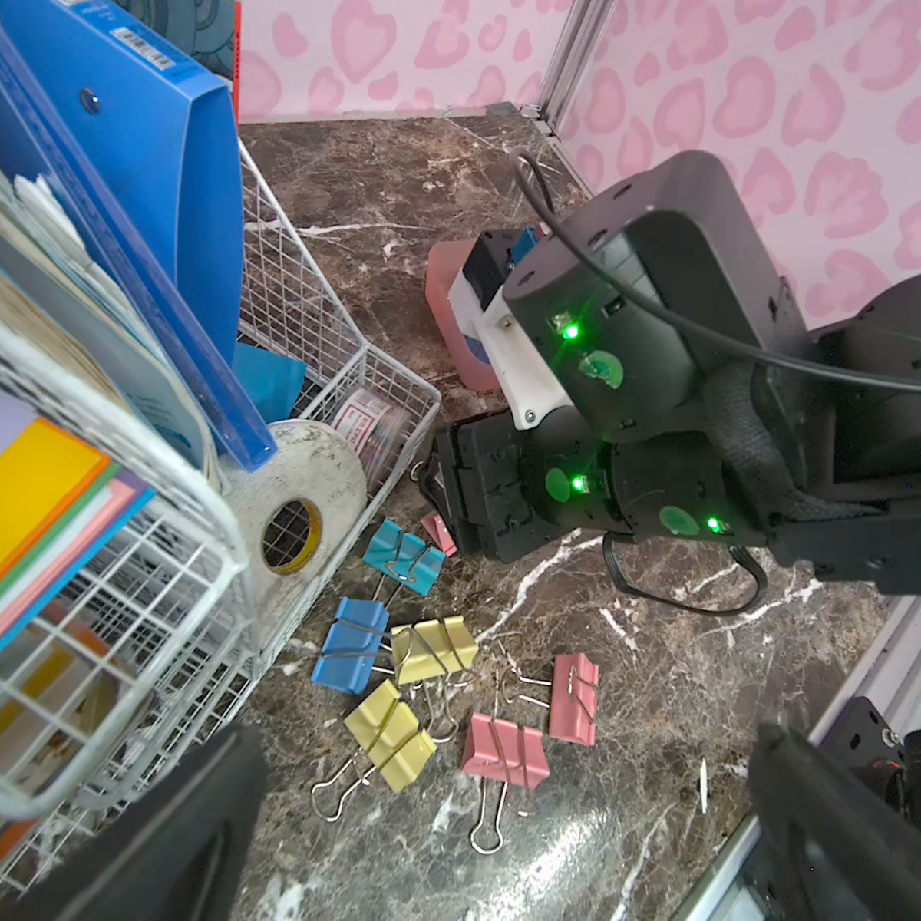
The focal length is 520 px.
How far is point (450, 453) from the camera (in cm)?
24.2
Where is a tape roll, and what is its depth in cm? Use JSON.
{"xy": [325, 503], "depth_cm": 30.3}
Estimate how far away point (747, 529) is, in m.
0.166
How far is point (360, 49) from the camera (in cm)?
52.1
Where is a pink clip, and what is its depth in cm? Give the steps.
Position in the image: (504, 746)
Opposite edges: (465, 742), (546, 761)
Apparent span = √((546 - 465)² + (761 - 742)²) = 83 px
True span ≈ 5.4 cm
Depth = focal length · true span / apparent span = 520 · 5.4 / 83 = 33.8 cm
